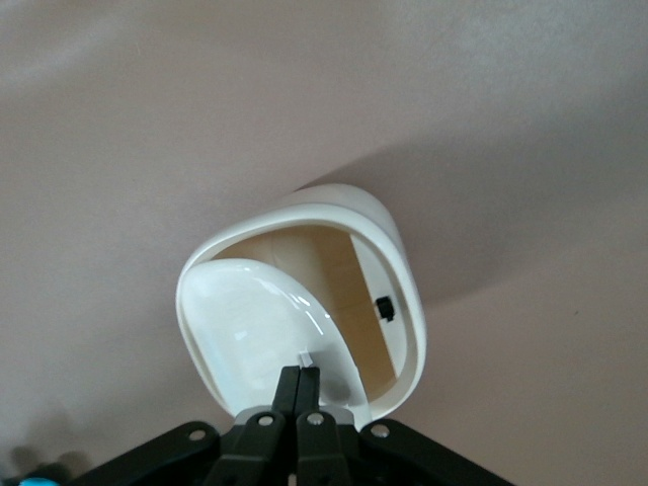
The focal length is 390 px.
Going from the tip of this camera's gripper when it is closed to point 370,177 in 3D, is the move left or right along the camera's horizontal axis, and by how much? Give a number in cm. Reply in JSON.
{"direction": "right", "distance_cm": 4.3}

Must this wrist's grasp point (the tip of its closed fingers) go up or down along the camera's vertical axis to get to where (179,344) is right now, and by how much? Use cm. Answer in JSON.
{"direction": "down", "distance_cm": 4.7}

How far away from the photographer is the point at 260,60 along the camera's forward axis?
11.74 inches

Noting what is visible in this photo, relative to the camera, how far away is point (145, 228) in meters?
0.35

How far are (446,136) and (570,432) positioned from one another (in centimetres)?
29.2

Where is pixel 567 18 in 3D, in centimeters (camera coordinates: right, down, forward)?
(16.3, -15.3, 26.3)

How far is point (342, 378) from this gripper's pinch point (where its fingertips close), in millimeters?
28

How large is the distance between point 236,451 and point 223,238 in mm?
107

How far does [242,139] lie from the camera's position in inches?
12.52

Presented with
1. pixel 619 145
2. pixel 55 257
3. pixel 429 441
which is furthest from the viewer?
pixel 55 257

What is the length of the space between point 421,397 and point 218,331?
246 millimetres

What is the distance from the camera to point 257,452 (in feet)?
0.30

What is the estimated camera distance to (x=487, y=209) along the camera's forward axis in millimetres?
307

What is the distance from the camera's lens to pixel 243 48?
0.30m

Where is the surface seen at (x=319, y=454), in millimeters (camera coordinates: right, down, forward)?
(-2, 47, 87)

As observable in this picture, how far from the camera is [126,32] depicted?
306mm

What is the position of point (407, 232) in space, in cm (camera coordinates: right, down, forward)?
(6.5, -0.9, 32.1)

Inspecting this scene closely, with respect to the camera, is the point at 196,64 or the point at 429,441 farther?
the point at 196,64

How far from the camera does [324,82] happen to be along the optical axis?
29.7 cm

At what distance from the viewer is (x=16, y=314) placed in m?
0.41

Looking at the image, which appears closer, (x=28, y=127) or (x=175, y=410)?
(x=28, y=127)

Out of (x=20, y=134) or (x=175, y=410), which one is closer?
(x=20, y=134)

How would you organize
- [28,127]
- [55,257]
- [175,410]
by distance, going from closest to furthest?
1. [28,127]
2. [55,257]
3. [175,410]

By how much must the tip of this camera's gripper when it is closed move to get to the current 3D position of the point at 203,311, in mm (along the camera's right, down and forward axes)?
(-51, -21, 34)

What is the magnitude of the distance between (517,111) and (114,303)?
396mm

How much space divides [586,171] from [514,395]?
0.664 feet

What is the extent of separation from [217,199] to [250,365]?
185 mm
